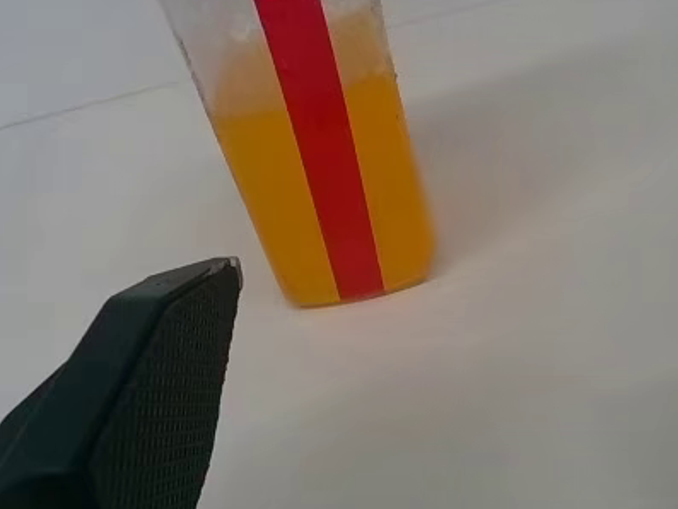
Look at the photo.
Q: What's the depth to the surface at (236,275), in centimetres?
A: 10.6 cm
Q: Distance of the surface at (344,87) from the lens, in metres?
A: 0.155 m
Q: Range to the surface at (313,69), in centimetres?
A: 15.2 cm
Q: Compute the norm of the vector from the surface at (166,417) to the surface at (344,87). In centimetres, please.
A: 10.0 cm
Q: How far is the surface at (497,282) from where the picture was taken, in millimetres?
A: 179 mm
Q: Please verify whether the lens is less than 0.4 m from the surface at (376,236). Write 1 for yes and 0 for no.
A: 1
